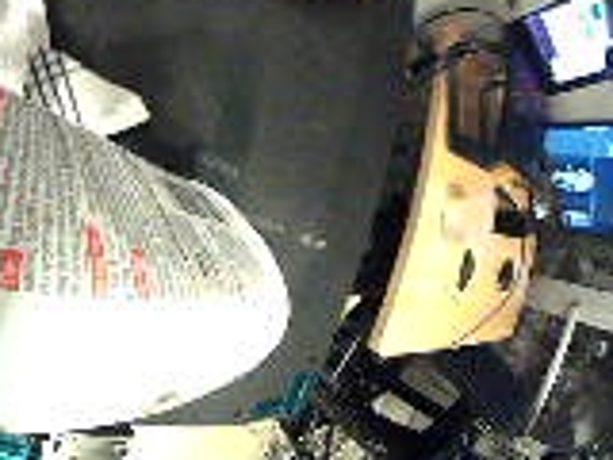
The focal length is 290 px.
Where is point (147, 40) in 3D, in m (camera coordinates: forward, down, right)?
(0.211, -0.184, -0.145)

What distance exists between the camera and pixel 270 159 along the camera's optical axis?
1.034 ft

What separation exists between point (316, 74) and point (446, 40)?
1.486 ft

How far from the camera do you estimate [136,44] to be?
0.675ft

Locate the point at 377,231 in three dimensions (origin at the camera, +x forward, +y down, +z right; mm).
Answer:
(1091, 8, 268)

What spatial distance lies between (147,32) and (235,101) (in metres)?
0.12

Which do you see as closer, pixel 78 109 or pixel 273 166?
pixel 78 109

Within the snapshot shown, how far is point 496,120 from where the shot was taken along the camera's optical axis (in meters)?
0.76

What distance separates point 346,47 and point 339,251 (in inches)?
11.23

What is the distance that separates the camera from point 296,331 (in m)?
0.38

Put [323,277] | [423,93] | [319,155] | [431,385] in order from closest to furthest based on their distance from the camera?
[319,155] → [323,277] → [423,93] → [431,385]

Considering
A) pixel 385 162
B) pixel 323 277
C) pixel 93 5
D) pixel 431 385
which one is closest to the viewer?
pixel 93 5

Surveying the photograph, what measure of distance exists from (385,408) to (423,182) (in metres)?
1.95

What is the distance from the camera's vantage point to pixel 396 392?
1.74 m

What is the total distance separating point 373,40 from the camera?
1.295ft

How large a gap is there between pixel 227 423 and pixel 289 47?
498 mm

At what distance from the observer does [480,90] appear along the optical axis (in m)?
0.67

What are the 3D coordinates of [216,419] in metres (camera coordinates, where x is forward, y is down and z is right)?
(0.332, 0.258, -0.108)

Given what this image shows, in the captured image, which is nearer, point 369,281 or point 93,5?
point 93,5

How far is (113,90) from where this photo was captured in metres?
0.19

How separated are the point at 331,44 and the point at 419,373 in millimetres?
2291

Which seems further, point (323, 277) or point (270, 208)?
point (323, 277)

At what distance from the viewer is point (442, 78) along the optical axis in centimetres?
55.1
